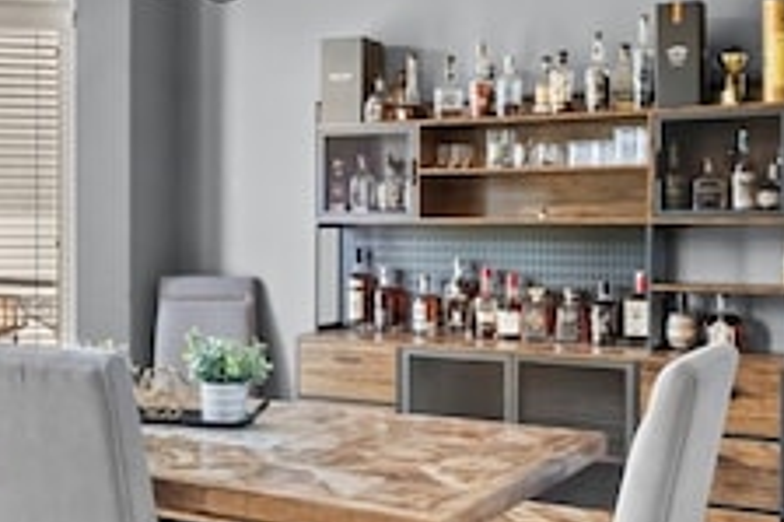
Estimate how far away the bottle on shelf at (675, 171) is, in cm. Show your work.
Edge pixels: (675, 140), (675, 211)
True size ≈ 24.2 cm
Apparent size = 211 − 140 = 71 px
Focal length ≈ 1250 px
Distance = focal length × true size ÷ apparent size = 1250 × 24.2 ÷ 71 = 426.1 cm
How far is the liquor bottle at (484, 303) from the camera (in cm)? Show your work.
Edge pixels: (485, 266), (485, 339)
True size ≈ 27.3 cm
Apparent size = 339 − 266 = 73 px
Distance = focal length × true size ÷ apparent size = 1250 × 27.3 ÷ 73 = 467.5 cm
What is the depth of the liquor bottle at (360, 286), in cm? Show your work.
Edge pixels: (365, 245), (356, 327)
True size ≈ 33.2 cm
Apparent size = √((365 − 356)² + (327 − 245)²) = 82 px
Distance = focal length × true size ÷ apparent size = 1250 × 33.2 ÷ 82 = 506.1 cm
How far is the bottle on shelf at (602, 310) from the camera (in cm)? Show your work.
Edge pixels: (604, 280), (604, 346)
True size ≈ 23.3 cm
Apparent size = 346 − 280 = 66 px
Distance = focal length × true size ÷ apparent size = 1250 × 23.3 ÷ 66 = 441.3 cm
